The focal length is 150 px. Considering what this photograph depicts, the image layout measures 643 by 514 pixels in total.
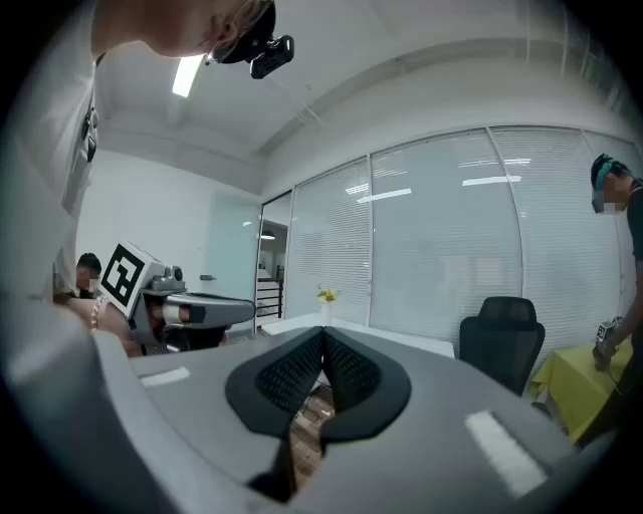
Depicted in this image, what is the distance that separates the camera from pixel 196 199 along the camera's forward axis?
1.779 meters

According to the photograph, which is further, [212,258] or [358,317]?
[212,258]

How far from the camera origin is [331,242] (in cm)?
148.7

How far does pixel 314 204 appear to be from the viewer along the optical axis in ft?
5.592

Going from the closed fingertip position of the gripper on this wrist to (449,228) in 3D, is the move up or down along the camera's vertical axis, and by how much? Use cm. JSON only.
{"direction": "up", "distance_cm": 21.1}

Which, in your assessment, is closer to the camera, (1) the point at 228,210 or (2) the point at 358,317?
(2) the point at 358,317

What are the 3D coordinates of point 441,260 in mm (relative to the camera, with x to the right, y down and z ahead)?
(787, 58, 858)

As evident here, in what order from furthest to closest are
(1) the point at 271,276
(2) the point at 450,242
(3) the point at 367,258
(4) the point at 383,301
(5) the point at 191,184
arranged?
(1) the point at 271,276 > (5) the point at 191,184 > (3) the point at 367,258 > (4) the point at 383,301 > (2) the point at 450,242

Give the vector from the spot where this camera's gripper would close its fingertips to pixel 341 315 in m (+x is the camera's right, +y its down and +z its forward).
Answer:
(0.168, 0.522, 1.190)

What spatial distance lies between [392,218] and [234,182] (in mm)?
2509

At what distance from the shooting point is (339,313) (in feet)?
4.317

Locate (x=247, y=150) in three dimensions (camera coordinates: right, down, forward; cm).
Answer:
(-142.8, -193.0, 238.0)

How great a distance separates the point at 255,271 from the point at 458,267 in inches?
106.41

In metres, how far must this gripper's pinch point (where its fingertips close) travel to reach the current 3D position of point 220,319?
0.102

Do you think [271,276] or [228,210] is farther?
[271,276]

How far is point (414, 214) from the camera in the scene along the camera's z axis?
1010 millimetres

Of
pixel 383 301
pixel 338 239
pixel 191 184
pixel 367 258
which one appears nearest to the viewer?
pixel 383 301

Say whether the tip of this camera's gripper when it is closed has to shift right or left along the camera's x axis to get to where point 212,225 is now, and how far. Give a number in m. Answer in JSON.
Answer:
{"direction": "left", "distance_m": 1.668}

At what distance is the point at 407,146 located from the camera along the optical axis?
1.065 metres

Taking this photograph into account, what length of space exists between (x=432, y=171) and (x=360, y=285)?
1.083 m

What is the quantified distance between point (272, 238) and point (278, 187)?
0.969 meters

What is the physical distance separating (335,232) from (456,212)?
40.51 inches

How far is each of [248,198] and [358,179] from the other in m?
1.982

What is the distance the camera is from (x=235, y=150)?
7.232ft

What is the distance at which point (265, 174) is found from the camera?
2767mm

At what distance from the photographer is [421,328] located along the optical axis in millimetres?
871

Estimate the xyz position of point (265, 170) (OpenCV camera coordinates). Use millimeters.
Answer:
(-1193, -1702, 2822)
